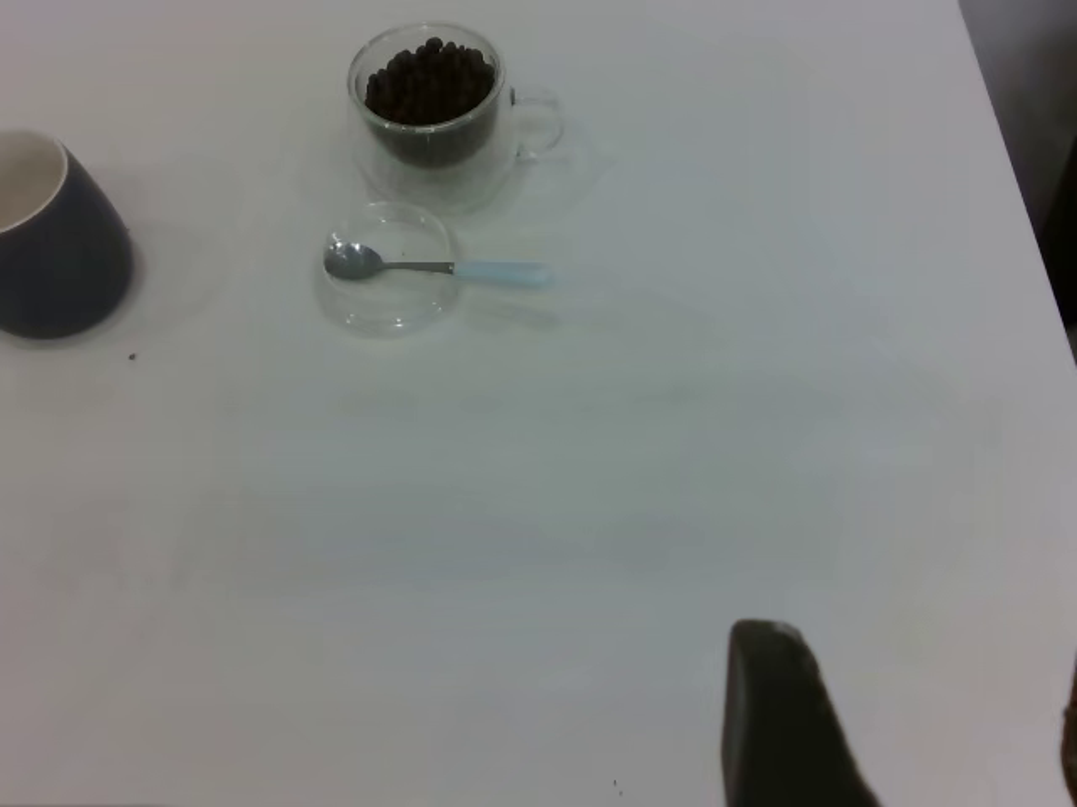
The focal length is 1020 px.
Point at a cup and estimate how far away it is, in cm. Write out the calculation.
Location: (53, 251)
Endpoints: (67, 150), (67, 337)
Size in pixels = 337 - 150 = 187 px
True size ≈ 10.2 cm
Depth = focal length × true size / size in pixels = 1020 × 10.2 / 187 = 55.6 cm
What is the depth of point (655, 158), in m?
0.611
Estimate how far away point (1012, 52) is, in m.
0.887
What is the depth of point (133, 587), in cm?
48.9
